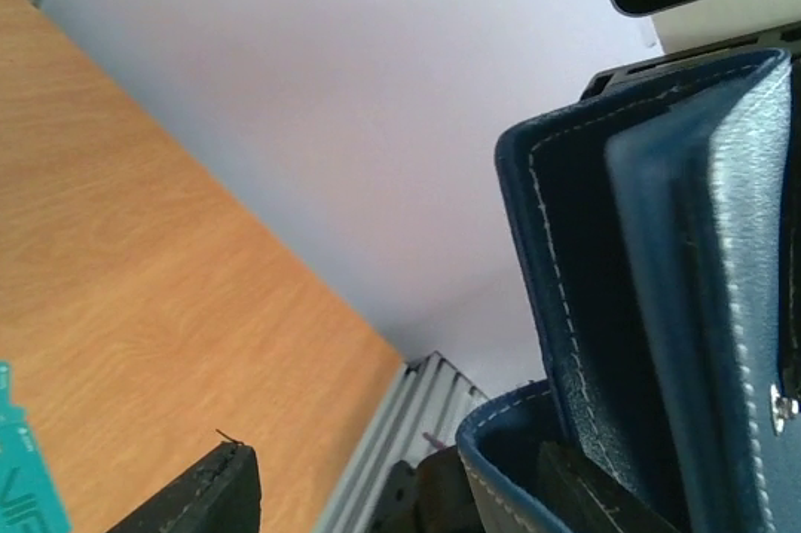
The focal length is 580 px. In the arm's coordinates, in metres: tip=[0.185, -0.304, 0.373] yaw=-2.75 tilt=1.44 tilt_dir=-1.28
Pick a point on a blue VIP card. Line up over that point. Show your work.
Blue VIP card: pixel (14, 514)
Spot straight below the gripper: (397, 474)
Error right in the image ≈ -0.034 m
Error up in the image ≈ 0.149 m, ignoring height (the point only appears below the landing spot because of the viewpoint)
Image right, in the arm's axes = (cos(yaw), sin(yaw)) = (cos(-2.75), sin(-2.75)) = (-0.924, -0.382)
Image up, in the arm's axes = (-sin(yaw), cos(yaw)) = (0.382, -0.924)
Move = error right × image right + error up × image up = -0.034 × (-0.924, -0.382) + 0.149 × (0.382, -0.924) = (0.088, -0.125) m
Goal = tip + move = (0.185, -0.304) + (0.088, -0.125) = (0.273, -0.429) m
Distance to move = √(0.088² + (-0.125)²) = 0.153 m
Lined up already (within 0.02 m)? 0.153 ≥ 0.02, so no
